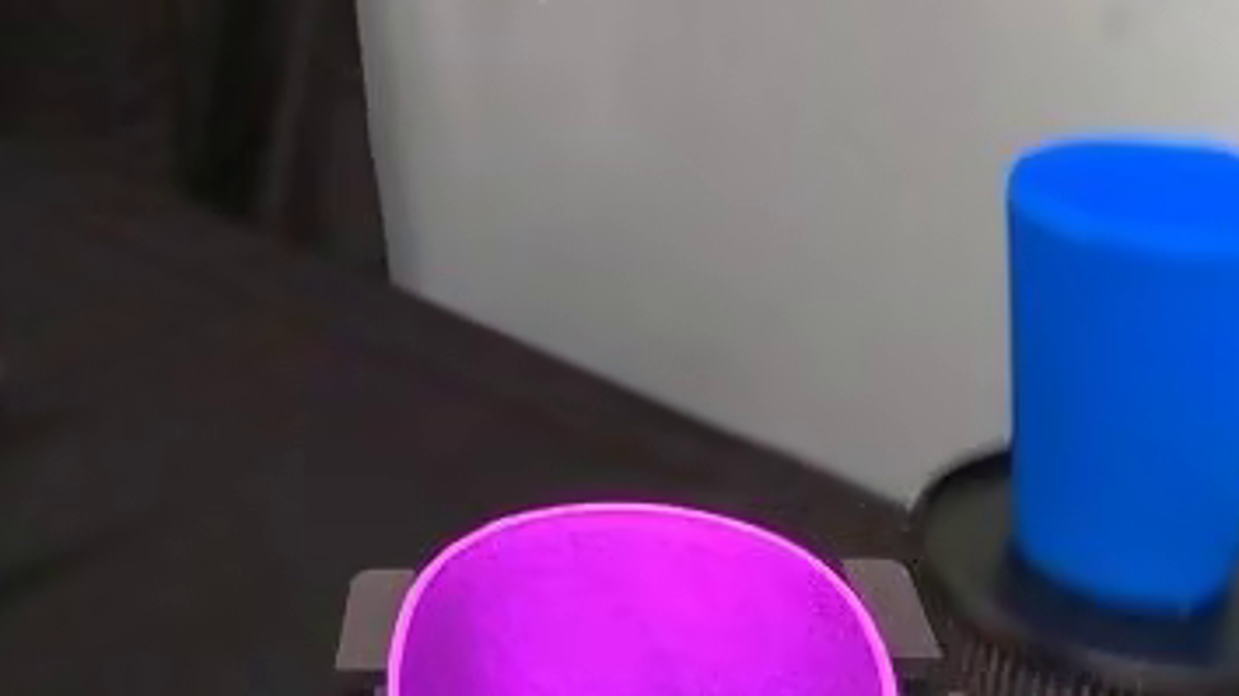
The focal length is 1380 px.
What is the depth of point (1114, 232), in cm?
24.8
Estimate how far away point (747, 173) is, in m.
0.863
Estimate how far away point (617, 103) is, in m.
0.924
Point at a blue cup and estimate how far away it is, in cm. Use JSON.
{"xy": [1170, 264], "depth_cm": 24.2}
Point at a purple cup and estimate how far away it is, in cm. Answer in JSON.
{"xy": [642, 694], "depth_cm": 16.6}
